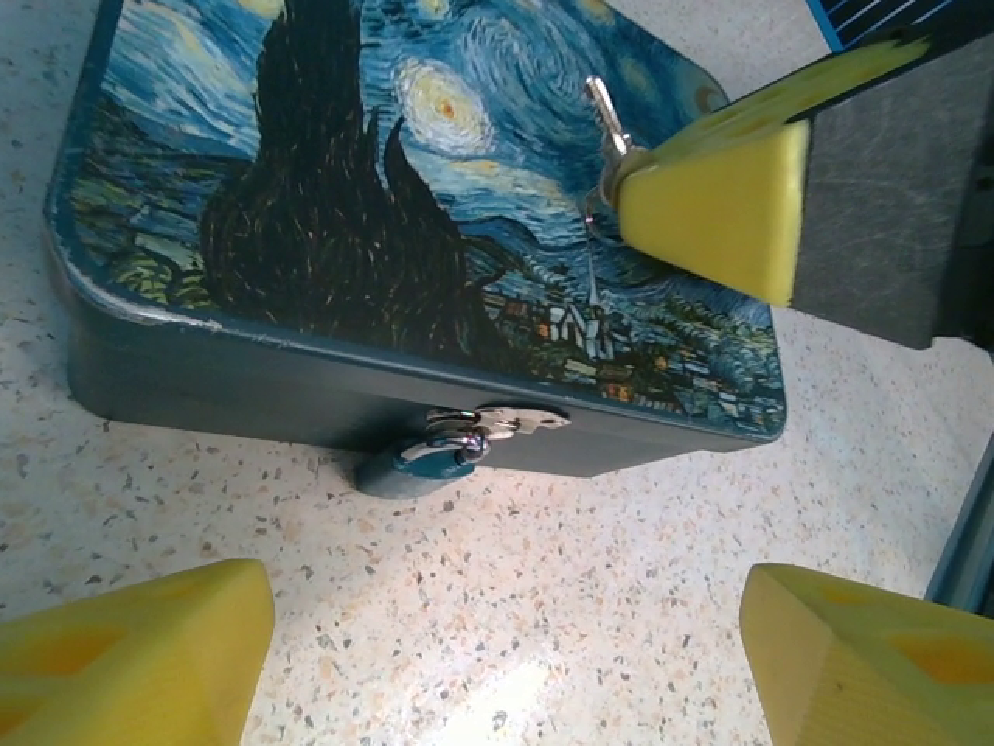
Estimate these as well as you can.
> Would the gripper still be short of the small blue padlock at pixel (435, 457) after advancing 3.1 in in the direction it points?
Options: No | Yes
No
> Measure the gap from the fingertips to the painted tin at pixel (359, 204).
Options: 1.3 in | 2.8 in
2.8 in
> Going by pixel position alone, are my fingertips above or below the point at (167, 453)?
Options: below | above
below
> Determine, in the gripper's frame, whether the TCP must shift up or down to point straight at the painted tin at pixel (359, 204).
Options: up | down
up
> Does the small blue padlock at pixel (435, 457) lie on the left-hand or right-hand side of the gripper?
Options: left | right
left
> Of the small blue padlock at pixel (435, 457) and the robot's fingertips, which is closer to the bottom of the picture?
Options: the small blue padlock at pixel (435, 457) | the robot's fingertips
the robot's fingertips
